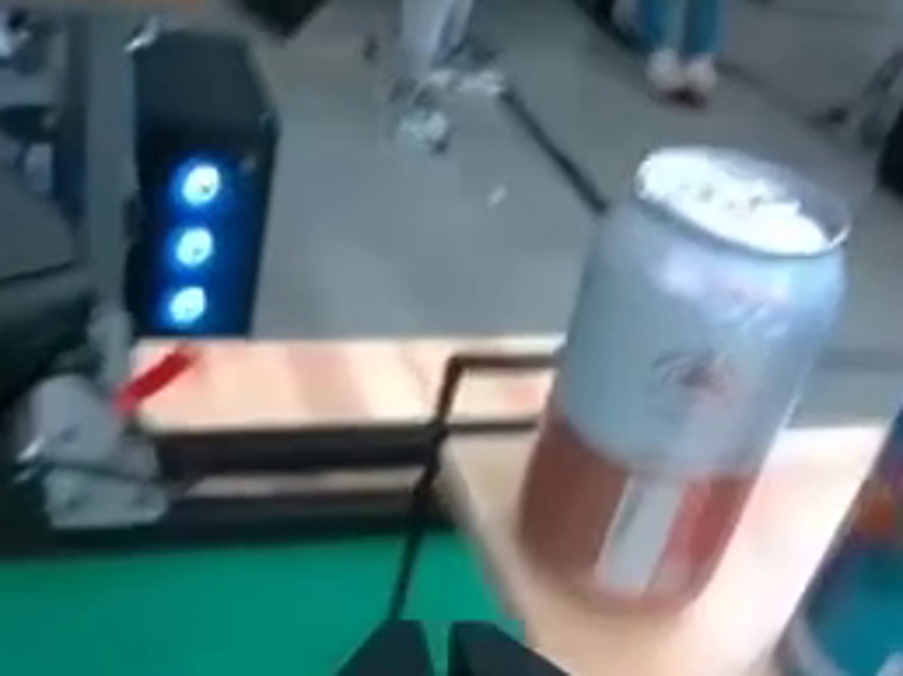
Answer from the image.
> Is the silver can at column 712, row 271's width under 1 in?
No.
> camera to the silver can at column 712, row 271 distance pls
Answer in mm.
283 mm.
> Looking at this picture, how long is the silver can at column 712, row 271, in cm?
13.3 cm.
